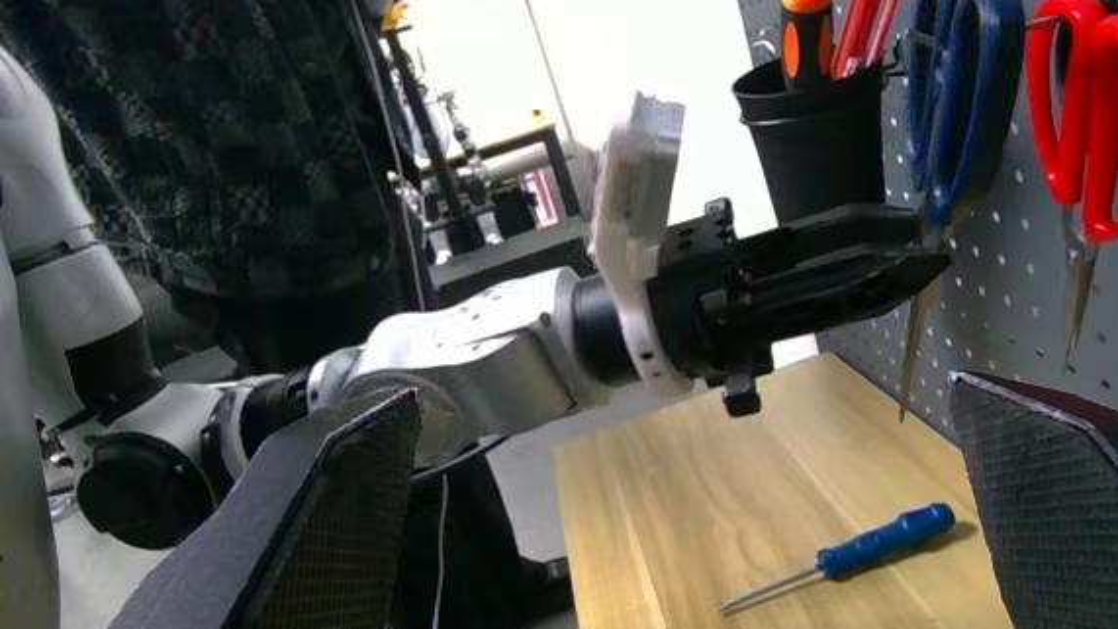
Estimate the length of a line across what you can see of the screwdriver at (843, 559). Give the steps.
Actual span ≈ 15.0 cm
Edge pixels: (723, 613), (952, 511)
Span in the image = √((952 - 723)² + (613 - 511)²) = 251 px
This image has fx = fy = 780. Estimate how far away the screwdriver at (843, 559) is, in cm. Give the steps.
Depth = focal length · actual span / span in the image = 780 · 15.0 / 251 = 46.6 cm
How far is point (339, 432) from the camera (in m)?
0.080
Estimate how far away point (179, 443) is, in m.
0.364
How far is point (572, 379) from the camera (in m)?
0.326
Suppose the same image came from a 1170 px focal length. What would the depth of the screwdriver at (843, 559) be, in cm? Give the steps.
Depth = focal length · actual span / span in the image = 1170 · 15.0 / 251 = 69.9 cm
